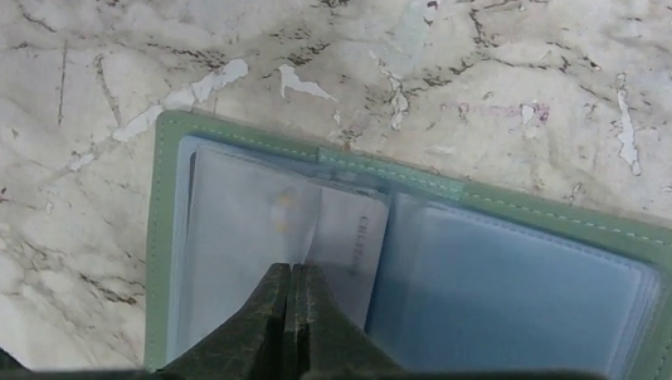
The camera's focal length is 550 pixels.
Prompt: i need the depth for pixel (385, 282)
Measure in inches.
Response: Somewhere near 6.1 inches.

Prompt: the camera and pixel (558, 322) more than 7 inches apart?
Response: no

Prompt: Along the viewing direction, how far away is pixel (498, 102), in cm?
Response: Approximately 14.0 centimeters.

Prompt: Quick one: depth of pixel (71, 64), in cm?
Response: About 19.9 centimeters.

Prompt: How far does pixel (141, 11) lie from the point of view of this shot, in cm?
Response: Close to 18.1 centimeters.

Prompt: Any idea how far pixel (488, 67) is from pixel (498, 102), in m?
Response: My estimate is 0.009 meters.

